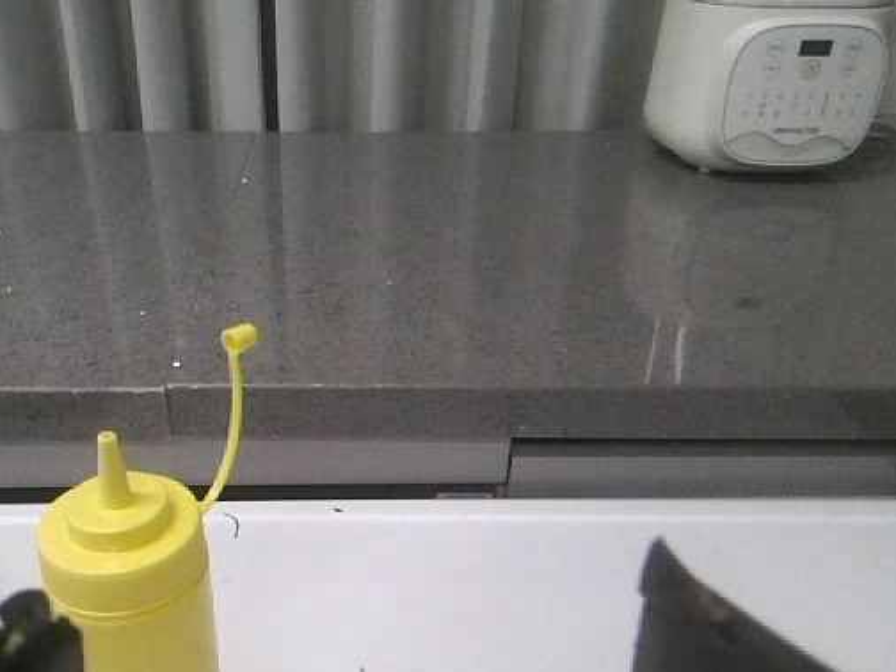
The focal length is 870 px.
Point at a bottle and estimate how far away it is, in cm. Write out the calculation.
Position in the image: (123, 555)
Opposite edges: (44, 576), (209, 587)
Apparent span = √((209 − 44)² + (587 − 576)²) = 165 px
Actual span ≈ 6.1 cm
Distance from the camera = focal length × actual span ÷ apparent span = 870 × 6.1 ÷ 165 = 32.2 cm
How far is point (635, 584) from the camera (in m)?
0.536
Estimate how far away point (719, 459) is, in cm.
59.8
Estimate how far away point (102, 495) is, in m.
0.323
